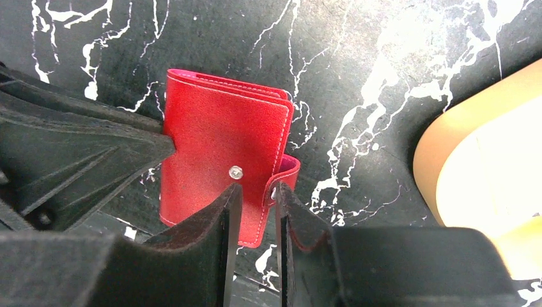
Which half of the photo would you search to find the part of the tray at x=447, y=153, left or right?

right

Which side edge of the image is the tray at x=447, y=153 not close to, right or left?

left

